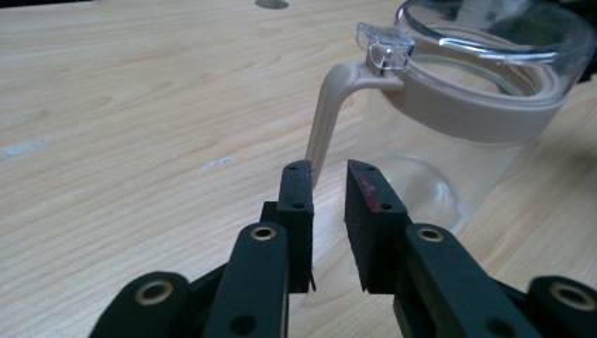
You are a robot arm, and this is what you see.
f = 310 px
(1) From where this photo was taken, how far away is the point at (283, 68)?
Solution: 0.309 metres.
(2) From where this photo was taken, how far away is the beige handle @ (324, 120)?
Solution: 0.142 metres.
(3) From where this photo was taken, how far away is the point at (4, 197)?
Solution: 0.171 metres.
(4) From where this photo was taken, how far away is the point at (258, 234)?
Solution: 0.071 metres.
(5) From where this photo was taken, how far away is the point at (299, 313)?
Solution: 0.142 metres.
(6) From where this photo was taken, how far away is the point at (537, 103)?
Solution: 0.115 metres.
